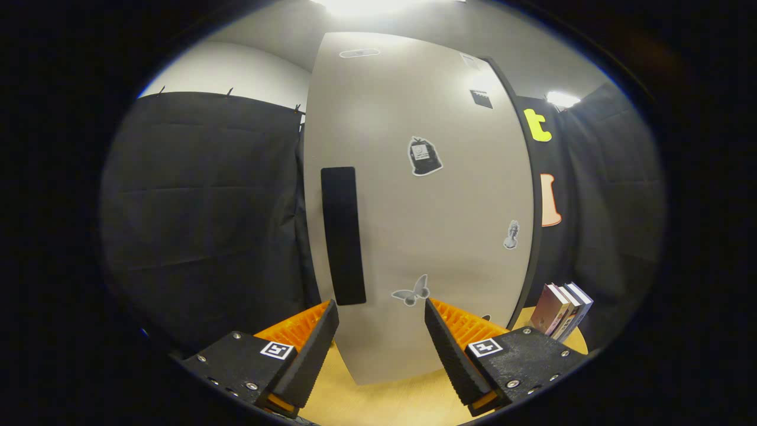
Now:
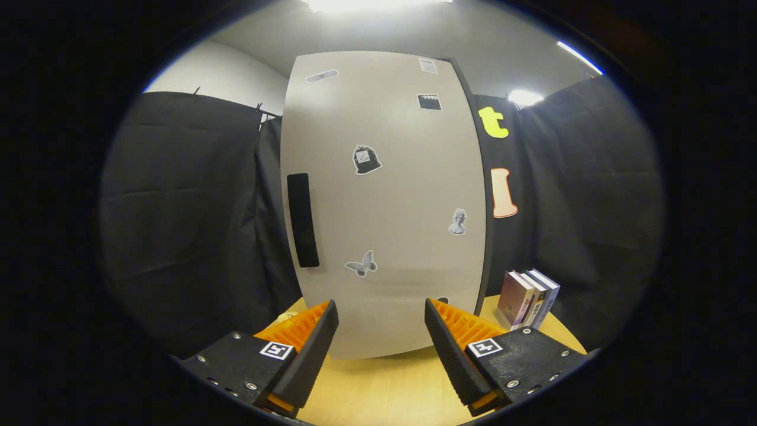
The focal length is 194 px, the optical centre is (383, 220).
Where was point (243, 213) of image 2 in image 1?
[284, 212]
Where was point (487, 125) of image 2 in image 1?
[532, 128]
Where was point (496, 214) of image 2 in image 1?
[543, 222]
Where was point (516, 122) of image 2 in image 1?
[558, 125]
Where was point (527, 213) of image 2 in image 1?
[570, 223]
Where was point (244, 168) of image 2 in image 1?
[286, 168]
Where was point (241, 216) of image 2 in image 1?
[281, 214]
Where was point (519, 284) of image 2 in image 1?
[556, 298]
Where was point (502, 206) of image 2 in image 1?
[548, 214]
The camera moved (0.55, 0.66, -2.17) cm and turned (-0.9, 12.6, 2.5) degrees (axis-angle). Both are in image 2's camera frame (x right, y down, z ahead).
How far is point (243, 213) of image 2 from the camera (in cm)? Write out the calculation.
In image 1: (284, 212)
Lens distortion: too large to triangulate
Estimated depth ≈ 86.3 cm
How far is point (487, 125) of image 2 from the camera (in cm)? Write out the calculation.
In image 1: (532, 128)
Lens distortion: too large to triangulate
Estimated depth ≈ 82.4 cm
